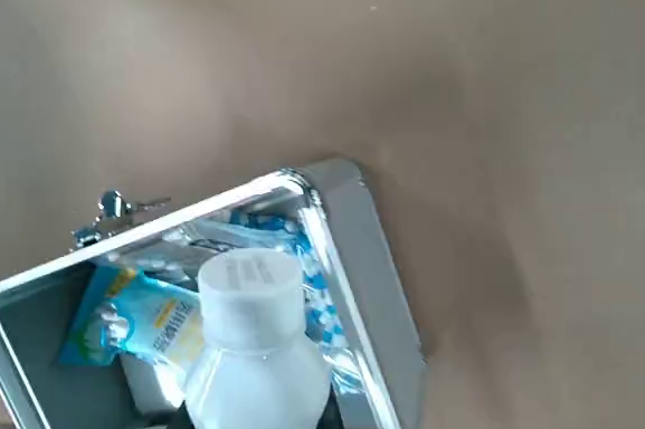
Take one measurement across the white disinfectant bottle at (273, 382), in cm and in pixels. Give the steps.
Physical size ~ 4.1 cm
Edges: (187, 382), (329, 382)
Apparent size = 329 - 187 = 142 px
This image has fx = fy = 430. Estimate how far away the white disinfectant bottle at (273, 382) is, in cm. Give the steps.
Distance = focal length * physical size / apparent size = 430 * 4.1 / 142 = 12.4 cm
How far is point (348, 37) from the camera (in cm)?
26.9
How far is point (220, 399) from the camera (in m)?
0.117
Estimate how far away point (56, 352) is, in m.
0.315
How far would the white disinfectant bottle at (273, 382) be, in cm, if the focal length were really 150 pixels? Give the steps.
Distance = focal length * physical size / apparent size = 150 * 4.1 / 142 = 4.3 cm
